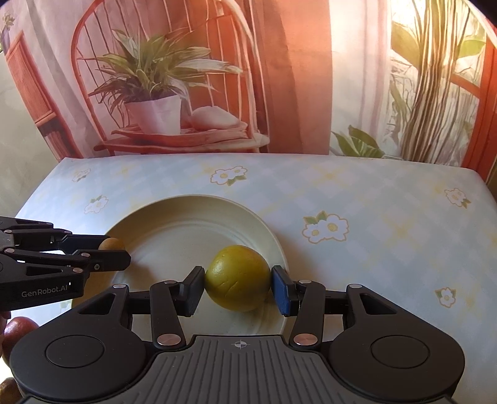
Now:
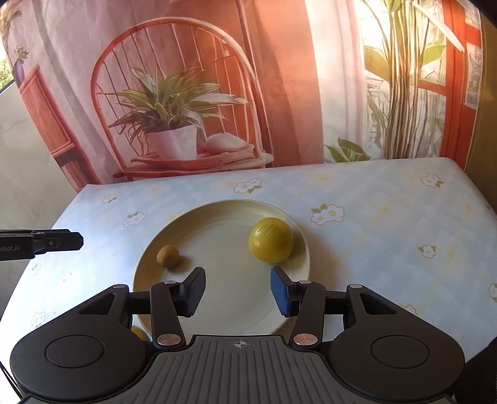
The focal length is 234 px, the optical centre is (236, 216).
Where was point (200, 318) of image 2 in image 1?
hidden
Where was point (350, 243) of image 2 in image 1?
[350, 275]
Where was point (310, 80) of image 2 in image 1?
[323, 53]
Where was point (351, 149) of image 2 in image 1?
[362, 141]
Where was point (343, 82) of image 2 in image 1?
[362, 60]
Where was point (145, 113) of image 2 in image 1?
[126, 80]
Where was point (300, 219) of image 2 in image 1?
[288, 230]
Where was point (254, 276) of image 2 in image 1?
[215, 307]
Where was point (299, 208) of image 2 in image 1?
[290, 213]
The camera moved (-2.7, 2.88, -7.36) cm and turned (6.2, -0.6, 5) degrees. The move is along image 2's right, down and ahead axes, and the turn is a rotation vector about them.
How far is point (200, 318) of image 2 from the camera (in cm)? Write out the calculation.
In image 1: hidden, so can't triangulate
Depth ≈ 21.9 cm
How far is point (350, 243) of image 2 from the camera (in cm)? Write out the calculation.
In image 1: (350, 275)
Lens distortion: too large to triangulate
Depth ≈ 24.3 cm
